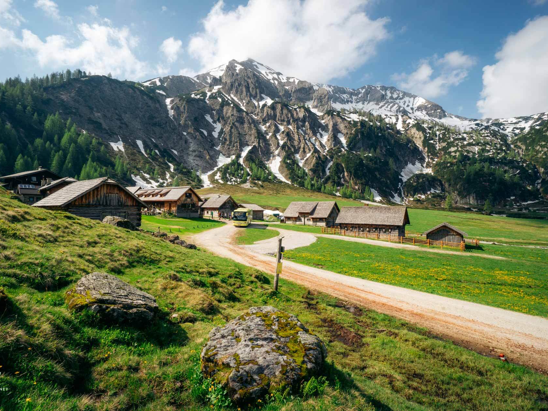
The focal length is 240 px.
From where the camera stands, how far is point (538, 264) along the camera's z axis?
106 feet

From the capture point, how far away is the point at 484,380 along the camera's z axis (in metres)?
8.91

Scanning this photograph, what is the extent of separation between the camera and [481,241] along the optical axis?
56.1 meters

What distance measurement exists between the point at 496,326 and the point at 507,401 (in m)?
7.44

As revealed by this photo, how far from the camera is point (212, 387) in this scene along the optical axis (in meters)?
5.50

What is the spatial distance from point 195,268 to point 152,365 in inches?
413

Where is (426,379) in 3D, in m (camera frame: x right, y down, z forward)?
(5.22, 6.03, 8.68)

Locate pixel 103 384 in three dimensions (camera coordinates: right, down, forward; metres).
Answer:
(-3.67, 3.87, 5.07)

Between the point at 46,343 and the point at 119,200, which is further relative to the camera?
the point at 119,200

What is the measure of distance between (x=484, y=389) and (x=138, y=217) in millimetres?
35049

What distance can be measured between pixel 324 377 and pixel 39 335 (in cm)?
668

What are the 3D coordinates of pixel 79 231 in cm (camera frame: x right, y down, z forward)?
(-1296, 179, 1563)

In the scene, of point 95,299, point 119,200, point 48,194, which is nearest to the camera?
point 95,299

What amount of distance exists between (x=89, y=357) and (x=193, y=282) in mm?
7709

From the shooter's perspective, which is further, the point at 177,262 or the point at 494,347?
the point at 177,262

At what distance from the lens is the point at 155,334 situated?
766 cm

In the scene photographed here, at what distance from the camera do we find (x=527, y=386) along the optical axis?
343 inches

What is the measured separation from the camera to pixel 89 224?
18.5m

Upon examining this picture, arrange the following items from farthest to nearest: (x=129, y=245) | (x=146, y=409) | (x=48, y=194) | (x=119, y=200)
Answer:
(x=48, y=194), (x=119, y=200), (x=129, y=245), (x=146, y=409)

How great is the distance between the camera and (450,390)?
8241 millimetres

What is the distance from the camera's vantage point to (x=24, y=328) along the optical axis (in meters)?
5.11

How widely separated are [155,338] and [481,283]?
26.3 metres

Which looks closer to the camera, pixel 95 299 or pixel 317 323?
pixel 95 299
